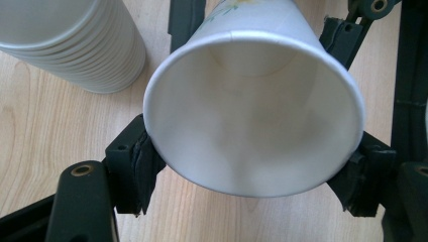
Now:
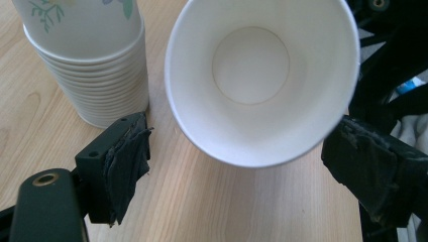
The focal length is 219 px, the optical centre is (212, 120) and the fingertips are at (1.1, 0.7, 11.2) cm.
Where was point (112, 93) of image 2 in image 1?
[99, 63]
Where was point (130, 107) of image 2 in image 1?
[124, 70]
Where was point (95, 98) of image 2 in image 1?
[84, 72]
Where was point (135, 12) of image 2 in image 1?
out of view
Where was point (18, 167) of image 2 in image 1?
[35, 145]
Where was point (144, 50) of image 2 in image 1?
[120, 2]
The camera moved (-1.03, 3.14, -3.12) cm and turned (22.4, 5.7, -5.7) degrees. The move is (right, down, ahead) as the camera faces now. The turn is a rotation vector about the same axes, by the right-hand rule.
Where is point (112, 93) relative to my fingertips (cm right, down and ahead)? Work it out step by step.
In image 1: (99, 63)
Lens distortion: small
Without the rotation = (99, 63) rotated by (-22.4, -5.7, 5.7) degrees = (76, 137)
Shift in y = 137 − 93 = 44 px
Pixels from centre = 137 − 120 = 17 px
Depth = (focal length × move down − pixels from centre × move ahead) ÷ shift = (219 × 3.14 − 17 × (-3.12)) ÷ 44 = (687.66 − (-53.04)) ÷ 44 = 740.7 ÷ 44 = 16.8 cm
Right of the camera = (x − centre x) × depth ÷ focal length = (112 − 212) × 16.8 ÷ 219 = -7.7 cm
Down from the camera = (y − centre y) × depth ÷ focal length = (93 − 120) × 16.8 ÷ 219 = -2.1 cm
From the fingertips = (right, down, depth) − fingertips = (-7.7, -2.1, 16.8) − (1.1, 0.7, 11.2) = (-8.8, -2.8, 5.6) cm
Between the fingers? no
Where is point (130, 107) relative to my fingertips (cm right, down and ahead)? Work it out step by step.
In image 1: (124, 70)
Lens distortion: small
Without the rotation = (124, 70) rotated by (-22.4, -5.7, 5.7) degrees = (101, 147)
Shift in y = 147 − 107 = 40 px
Pixels from centre = 147 − 120 = 27 px
Depth = (focal length × move down − pixels from centre × move ahead) ÷ shift = (219 × 3.14 − 27 × (-3.12)) ÷ 40 = (687.66 − (-84.24)) ÷ 40 = 771.9 ÷ 40 = 19.3 cm
Right of the camera = (x − centre x) × depth ÷ focal length = (130 − 212) × 19.3 ÷ 219 = -7.2 cm
Down from the camera = (y − centre y) × depth ÷ focal length = (107 − 120) × 19.3 ÷ 219 = -1.1 cm
From the fingertips = (right, down, depth) − fingertips = (-7.2, -1.1, 19.3) − (1.1, 0.7, 11.2) = (-8.3, -1.8, 8.1) cm
Between the fingers? no
